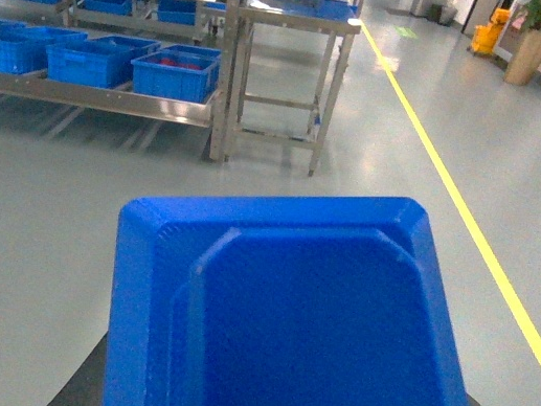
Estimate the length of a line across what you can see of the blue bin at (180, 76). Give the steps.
Actual size: about 39.5 cm
Edges: (134, 69), (213, 82)
Size in pixels = sqrt((213 - 134)^2 + (82 - 69)^2) = 80 px
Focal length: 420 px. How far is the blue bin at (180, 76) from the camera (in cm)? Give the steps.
Distance = focal length * actual size / size in pixels = 420 * 39.5 / 80 = 207.4 cm
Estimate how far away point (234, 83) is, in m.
2.081
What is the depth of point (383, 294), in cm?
6.3
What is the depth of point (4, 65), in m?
2.039
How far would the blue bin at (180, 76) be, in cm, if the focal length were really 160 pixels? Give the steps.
Distance = focal length * actual size / size in pixels = 160 * 39.5 / 80 = 79.0 cm
